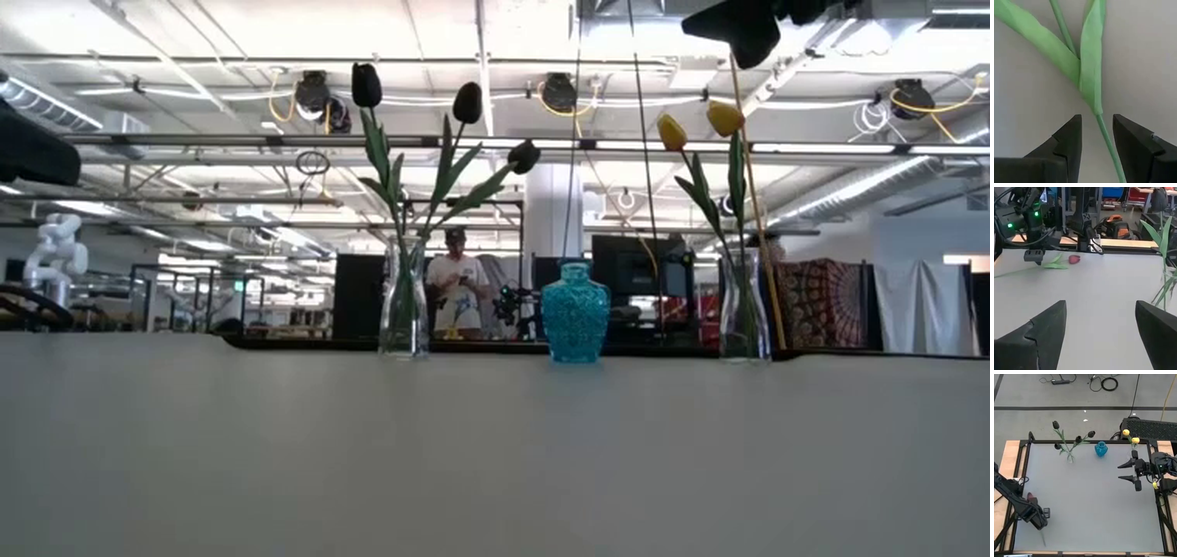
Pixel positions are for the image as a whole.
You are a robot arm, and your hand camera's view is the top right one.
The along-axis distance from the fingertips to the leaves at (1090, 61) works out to 0.7 cm.
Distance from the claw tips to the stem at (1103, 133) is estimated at 2.4 cm.
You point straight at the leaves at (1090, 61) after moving 0.5 cm left and 3.9 cm up.
